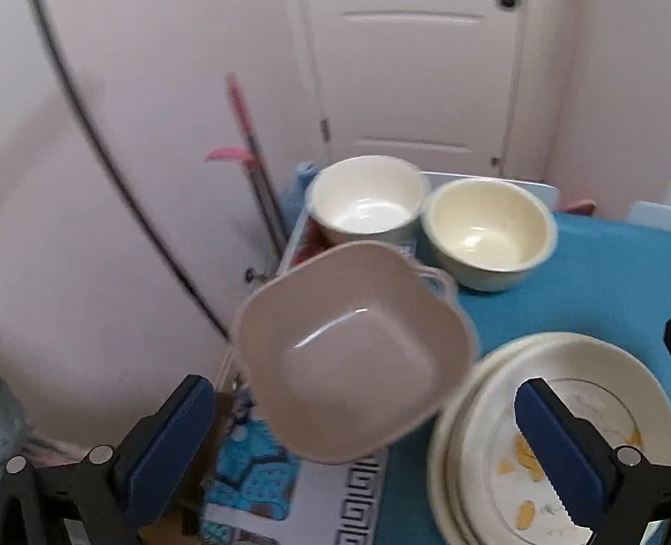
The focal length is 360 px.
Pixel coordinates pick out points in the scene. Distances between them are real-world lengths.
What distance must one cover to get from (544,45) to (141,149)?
45.69 inches

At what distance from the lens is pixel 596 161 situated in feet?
2.385

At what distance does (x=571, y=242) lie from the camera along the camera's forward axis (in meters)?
0.310

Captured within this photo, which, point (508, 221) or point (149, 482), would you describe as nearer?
point (149, 482)

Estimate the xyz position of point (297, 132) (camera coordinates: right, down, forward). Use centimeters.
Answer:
(-14.3, -50.6, 122.7)

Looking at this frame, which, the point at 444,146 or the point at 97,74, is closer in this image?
the point at 97,74

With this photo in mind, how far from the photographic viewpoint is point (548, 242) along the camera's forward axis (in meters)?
0.251

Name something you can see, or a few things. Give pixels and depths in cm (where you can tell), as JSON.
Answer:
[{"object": "pink square bowl", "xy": [349, 364], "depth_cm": 27.2}, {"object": "pink mop handle", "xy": [244, 125], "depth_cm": 51.6}, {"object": "white bowl", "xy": [366, 201], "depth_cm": 36.1}, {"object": "duck-print plate", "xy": [499, 445], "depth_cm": 20.2}, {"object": "white door", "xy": [413, 38], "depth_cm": 96.5}, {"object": "black rod", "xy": [86, 120]}]

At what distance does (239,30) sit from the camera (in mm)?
764

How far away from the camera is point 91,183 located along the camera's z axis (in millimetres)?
485

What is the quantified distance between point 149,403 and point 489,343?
0.692m

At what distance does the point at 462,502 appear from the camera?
0.166 meters

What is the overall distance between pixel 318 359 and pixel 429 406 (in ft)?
0.360

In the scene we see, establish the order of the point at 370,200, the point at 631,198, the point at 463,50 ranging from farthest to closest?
the point at 463,50 → the point at 631,198 → the point at 370,200

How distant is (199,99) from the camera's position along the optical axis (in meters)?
0.710

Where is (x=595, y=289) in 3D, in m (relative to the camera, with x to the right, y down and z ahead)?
(0.244, 0.014, 0.274)

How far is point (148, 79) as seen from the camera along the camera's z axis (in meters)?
0.550

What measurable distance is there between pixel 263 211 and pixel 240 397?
45.7 cm
